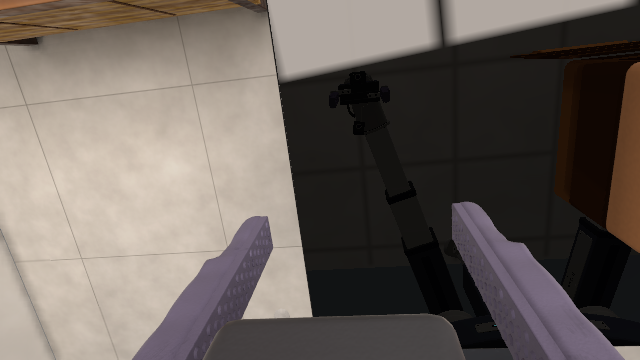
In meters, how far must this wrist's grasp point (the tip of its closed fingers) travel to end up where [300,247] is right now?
1.188

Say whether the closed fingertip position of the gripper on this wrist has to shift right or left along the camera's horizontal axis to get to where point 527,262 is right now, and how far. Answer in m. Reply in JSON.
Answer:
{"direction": "right", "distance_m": 0.044}

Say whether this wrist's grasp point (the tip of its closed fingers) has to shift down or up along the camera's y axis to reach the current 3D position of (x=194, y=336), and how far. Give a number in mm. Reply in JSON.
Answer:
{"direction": "down", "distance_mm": 20}

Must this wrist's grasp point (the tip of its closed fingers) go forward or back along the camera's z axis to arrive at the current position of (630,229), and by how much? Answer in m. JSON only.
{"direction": "forward", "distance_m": 0.198}

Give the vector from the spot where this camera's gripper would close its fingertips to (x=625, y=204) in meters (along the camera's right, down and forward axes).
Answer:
(0.288, 0.004, 0.202)

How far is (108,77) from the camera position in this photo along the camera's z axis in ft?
3.940

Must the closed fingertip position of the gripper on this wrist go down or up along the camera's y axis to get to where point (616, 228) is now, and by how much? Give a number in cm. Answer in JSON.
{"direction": "down", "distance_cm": 3.0}

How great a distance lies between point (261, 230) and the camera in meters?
0.157

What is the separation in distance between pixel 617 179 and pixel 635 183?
0.084 feet

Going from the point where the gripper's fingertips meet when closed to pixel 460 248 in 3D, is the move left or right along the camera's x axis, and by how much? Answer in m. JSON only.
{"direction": "right", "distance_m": 0.038}

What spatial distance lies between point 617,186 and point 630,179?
0.069 ft

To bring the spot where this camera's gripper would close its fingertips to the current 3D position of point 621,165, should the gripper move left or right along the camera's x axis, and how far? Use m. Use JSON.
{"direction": "right", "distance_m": 0.285}

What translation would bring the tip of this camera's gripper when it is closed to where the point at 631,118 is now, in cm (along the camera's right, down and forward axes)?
(27.9, -8.0, 18.4)

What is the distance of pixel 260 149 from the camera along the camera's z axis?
122.7cm

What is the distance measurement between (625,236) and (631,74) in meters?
0.159

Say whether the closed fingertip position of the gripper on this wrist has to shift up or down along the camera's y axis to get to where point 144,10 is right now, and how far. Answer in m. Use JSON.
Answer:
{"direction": "up", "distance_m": 0.407}

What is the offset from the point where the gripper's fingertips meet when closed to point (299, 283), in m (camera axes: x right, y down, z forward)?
(-0.094, 0.367, 1.214)

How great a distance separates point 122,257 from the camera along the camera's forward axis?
56.04 inches

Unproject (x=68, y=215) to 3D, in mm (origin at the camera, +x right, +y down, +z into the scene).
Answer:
(-947, 134, 1387)

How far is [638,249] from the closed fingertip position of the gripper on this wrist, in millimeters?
350
